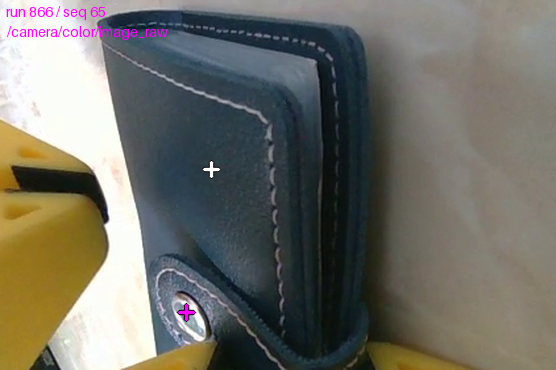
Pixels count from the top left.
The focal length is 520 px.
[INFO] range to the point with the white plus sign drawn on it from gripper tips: 40 mm
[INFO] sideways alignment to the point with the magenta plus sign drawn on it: left: 21 mm
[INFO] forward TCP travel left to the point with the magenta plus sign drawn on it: 13 mm
